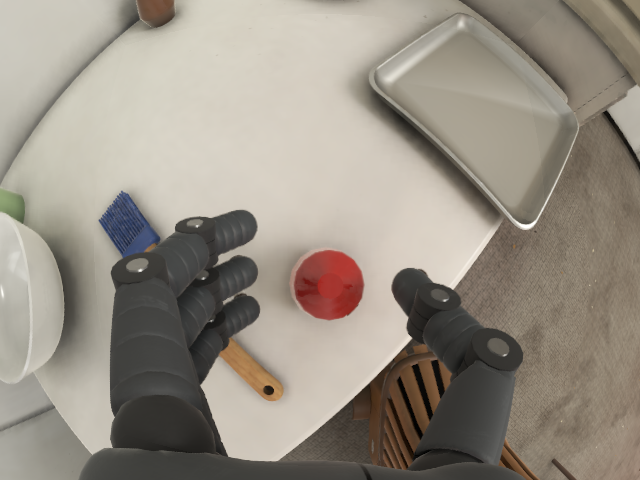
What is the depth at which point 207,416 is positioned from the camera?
6.1cm

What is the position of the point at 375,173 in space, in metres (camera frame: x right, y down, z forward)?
(0.043, -0.051, 0.216)

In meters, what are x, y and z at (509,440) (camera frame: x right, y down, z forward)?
(0.872, 0.923, 0.890)

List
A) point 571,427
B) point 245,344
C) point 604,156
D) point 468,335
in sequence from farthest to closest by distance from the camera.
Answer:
1. point 604,156
2. point 571,427
3. point 245,344
4. point 468,335

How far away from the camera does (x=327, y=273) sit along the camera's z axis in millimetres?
132

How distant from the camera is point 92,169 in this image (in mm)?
213

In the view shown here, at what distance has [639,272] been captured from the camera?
39.56 inches

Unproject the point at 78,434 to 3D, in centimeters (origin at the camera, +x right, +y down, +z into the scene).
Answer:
(-25.7, 20.7, 17.7)

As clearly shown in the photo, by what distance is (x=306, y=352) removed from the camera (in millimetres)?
198

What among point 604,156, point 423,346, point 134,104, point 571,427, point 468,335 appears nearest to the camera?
point 468,335

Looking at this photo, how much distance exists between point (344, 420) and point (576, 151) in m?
1.762

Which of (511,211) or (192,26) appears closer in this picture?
(511,211)

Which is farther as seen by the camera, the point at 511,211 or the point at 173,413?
the point at 511,211

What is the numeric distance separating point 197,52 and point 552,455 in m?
2.034

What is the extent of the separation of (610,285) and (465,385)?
1825 millimetres

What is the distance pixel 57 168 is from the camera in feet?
0.700

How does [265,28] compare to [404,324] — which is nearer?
[404,324]

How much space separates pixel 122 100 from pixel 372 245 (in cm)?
28.5

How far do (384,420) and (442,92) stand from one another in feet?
2.507

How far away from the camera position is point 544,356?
94.5cm

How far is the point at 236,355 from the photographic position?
0.615 ft

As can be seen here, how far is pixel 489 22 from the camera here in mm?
263

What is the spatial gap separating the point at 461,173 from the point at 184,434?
24.7 cm
